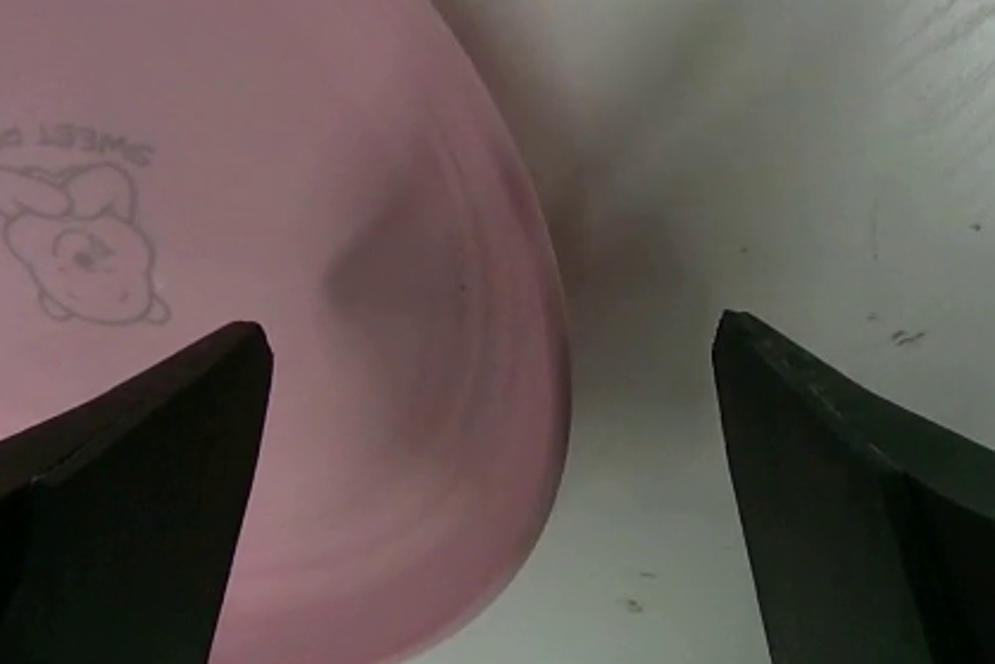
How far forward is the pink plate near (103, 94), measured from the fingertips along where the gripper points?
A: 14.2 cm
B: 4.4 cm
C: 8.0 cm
B
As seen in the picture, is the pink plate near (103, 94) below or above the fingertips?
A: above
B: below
A
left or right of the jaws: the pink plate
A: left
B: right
A
